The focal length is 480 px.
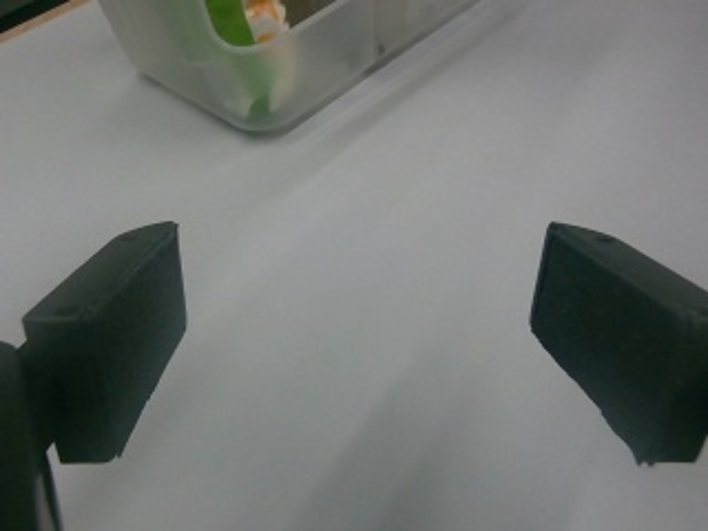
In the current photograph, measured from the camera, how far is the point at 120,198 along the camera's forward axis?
219 mm

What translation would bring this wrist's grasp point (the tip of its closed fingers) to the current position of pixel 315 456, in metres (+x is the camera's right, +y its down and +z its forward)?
(-0.010, 0.062, 0.035)

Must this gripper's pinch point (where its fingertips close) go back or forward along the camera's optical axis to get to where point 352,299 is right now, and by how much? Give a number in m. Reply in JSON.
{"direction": "forward", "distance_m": 0.070}

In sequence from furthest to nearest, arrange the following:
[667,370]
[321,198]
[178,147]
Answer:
1. [178,147]
2. [321,198]
3. [667,370]

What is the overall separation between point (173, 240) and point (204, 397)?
0.078 metres

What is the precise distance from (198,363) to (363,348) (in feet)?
0.189

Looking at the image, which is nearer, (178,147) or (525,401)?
(525,401)

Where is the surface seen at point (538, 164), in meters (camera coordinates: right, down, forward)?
(0.082, -0.045, 0.220)

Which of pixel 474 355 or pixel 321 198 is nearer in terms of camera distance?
pixel 474 355

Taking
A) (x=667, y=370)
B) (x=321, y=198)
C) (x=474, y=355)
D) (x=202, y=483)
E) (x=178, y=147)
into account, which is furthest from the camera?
(x=178, y=147)

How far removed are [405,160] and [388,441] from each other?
131 millimetres

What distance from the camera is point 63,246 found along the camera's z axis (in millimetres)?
201

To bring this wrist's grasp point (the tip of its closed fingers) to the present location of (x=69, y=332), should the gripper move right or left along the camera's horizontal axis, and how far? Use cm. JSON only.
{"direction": "left", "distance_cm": 4.1}

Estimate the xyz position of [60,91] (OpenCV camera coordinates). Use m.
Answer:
(-0.179, -0.106, 0.282)

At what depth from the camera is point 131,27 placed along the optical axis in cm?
24.5

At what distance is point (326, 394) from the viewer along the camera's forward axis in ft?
0.508

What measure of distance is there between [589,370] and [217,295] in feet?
0.434

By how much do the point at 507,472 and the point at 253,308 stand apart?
99mm

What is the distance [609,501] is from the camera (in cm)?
13.3

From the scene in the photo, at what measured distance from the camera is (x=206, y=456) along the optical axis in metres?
0.143

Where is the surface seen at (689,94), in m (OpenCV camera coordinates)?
(0.167, -0.086, 0.248)

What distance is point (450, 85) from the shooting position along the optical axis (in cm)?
26.3

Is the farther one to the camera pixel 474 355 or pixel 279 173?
pixel 279 173

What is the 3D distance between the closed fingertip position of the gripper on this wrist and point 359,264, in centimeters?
8.1

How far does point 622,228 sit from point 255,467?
16.3 cm

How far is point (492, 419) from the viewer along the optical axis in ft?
0.487

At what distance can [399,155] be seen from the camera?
22.8 cm
